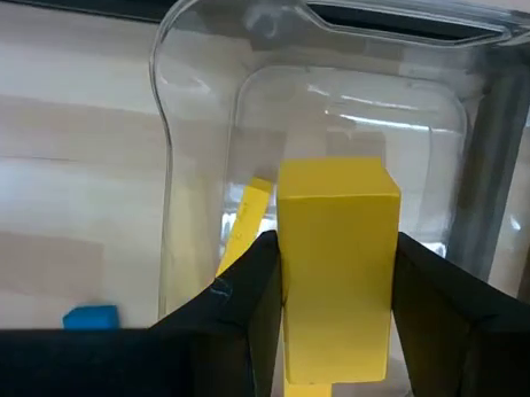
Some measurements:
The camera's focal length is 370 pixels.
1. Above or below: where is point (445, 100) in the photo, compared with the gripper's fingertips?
In the photo, point (445, 100) is above the gripper's fingertips.
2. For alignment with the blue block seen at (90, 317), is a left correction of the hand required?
Yep
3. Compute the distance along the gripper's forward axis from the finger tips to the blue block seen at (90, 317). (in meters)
The blue block seen at (90, 317) is 0.101 meters ahead.
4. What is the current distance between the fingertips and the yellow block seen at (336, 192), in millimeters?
24 millimeters, roughly.
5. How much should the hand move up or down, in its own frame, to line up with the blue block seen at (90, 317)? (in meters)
The up/down move of the end effector in its own frame that lines it up with the blue block seen at (90, 317) is 0.109 meters down.
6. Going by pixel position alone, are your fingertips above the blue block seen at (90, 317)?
Yep.
